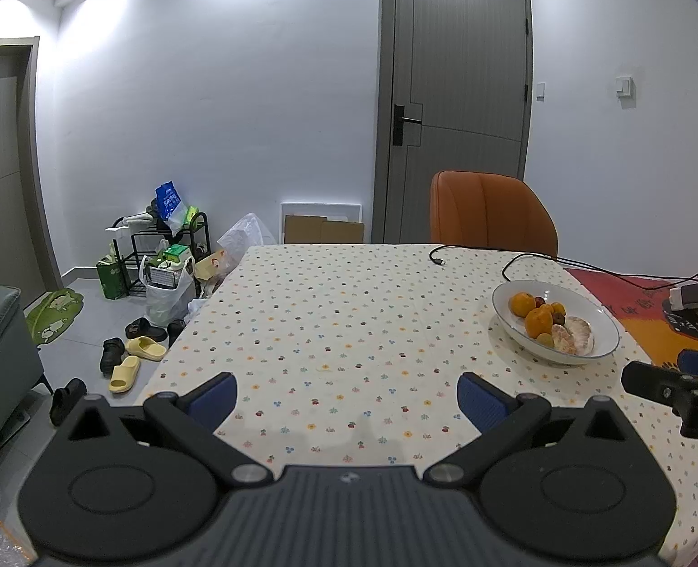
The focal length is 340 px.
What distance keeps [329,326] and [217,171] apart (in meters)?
1.700

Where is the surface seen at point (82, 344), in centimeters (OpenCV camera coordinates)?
(-154.3, 33.3, 147.1)

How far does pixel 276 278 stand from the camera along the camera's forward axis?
570 millimetres

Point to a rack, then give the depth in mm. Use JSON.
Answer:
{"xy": [197, 225], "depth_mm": 1833}

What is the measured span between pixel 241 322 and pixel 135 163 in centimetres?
196.9

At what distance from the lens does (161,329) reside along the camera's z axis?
163.5 centimetres

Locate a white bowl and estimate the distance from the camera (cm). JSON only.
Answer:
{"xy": [597, 317], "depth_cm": 42.1}

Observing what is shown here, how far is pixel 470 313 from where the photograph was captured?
47.9 cm

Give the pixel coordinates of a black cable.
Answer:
(436, 260)

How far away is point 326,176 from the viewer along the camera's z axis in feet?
5.980

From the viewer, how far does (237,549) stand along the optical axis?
3.7 centimetres

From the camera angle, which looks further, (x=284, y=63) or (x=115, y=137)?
(x=115, y=137)

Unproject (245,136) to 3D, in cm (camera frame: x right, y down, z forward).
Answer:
(-58.1, -83.7, 171.2)

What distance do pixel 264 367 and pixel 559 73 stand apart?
1.860m

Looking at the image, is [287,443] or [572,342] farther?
[572,342]

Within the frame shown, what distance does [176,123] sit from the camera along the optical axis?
5.427ft

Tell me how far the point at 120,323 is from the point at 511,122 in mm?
2598

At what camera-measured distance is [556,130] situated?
1.348 m

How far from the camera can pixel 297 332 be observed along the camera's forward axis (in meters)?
0.428

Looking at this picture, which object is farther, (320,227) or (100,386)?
(320,227)
